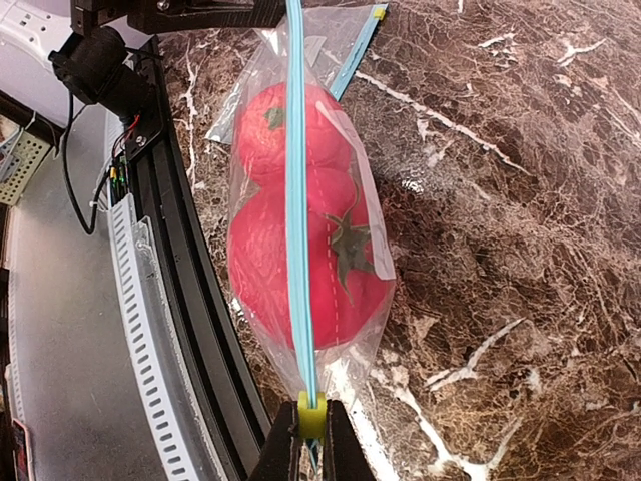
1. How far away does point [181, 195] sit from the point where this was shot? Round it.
Roughly 33 centimeters
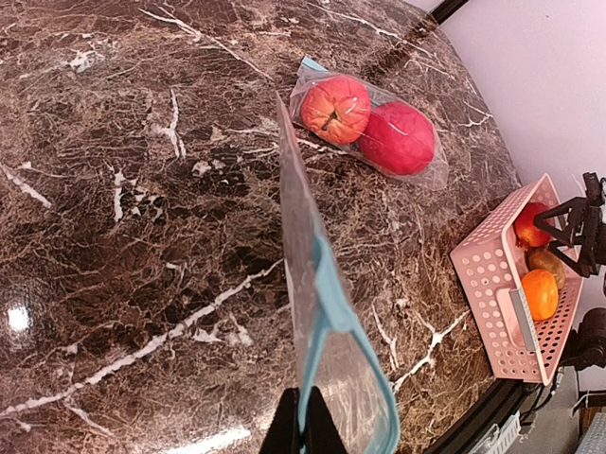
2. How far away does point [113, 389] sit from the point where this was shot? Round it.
Roughly 18 centimeters
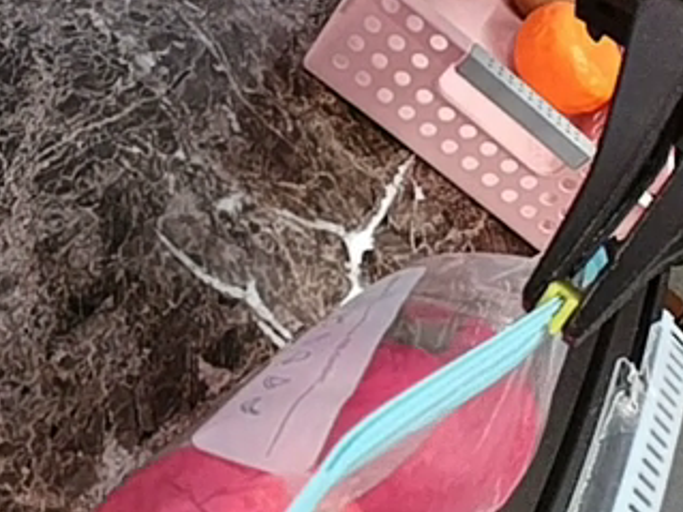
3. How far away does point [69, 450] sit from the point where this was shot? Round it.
Roughly 24 centimeters
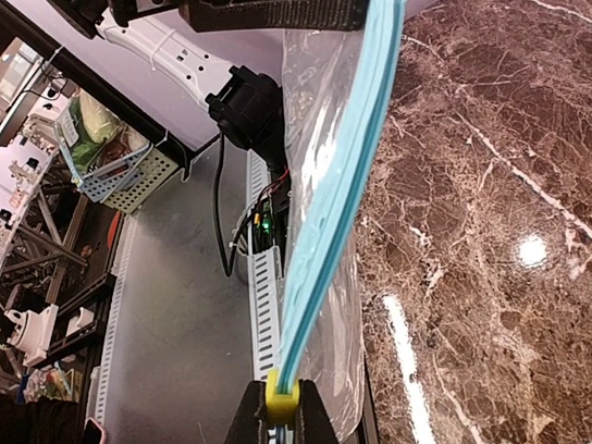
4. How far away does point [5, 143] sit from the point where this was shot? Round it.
Roughly 71 centimeters
